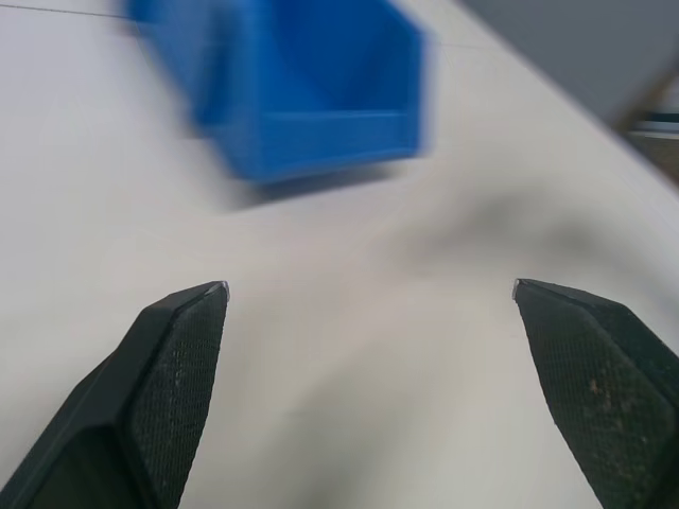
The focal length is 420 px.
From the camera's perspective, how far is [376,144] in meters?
0.223

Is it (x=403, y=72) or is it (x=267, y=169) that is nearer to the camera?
(x=267, y=169)

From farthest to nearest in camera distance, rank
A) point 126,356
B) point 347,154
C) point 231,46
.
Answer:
1. point 347,154
2. point 231,46
3. point 126,356

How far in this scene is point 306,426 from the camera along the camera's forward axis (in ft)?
0.472

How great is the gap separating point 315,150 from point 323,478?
0.443 ft

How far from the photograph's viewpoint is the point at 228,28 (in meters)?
0.169

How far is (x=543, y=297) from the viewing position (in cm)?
9.1

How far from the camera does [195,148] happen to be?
0.207 m

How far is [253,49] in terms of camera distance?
0.520 feet

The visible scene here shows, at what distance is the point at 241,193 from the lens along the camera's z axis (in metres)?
0.204

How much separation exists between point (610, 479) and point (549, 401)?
0.065ft

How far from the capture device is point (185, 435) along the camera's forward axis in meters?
0.074

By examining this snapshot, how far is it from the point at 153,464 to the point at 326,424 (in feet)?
0.316

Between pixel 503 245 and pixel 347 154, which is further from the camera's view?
pixel 503 245

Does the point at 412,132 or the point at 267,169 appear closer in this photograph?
the point at 267,169

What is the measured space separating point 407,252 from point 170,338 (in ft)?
0.576

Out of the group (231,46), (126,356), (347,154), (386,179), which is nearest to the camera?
(126,356)

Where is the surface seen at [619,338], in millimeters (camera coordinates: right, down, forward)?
(46, 14, 68)

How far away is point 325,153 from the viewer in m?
0.199

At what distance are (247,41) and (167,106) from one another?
81mm

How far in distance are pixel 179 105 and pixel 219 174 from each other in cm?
5.1

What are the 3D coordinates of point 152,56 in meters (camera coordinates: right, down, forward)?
(-0.107, -0.114, 0.237)

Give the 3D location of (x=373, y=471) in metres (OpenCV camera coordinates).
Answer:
(0.012, 0.078, 0.150)
